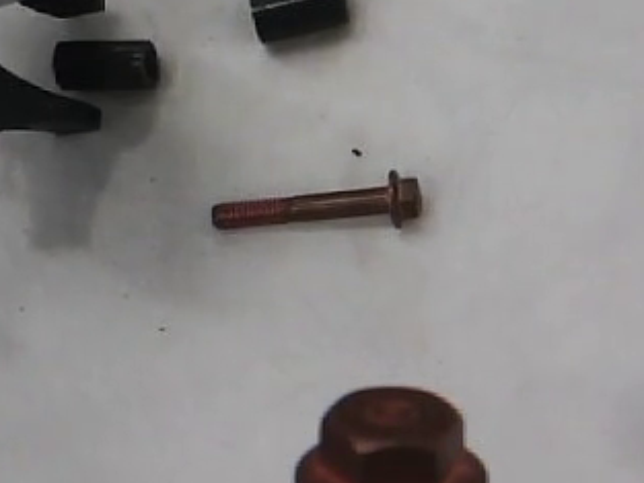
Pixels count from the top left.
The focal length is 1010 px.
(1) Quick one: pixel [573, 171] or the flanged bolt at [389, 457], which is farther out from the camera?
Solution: pixel [573, 171]
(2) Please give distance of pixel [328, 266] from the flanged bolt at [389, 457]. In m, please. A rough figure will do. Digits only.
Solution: 0.27
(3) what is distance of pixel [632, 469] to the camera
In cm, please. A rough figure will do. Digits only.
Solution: 33
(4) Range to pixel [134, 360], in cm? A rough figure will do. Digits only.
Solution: 36
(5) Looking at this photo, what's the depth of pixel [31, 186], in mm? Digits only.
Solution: 385
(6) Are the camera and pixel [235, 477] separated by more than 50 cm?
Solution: no
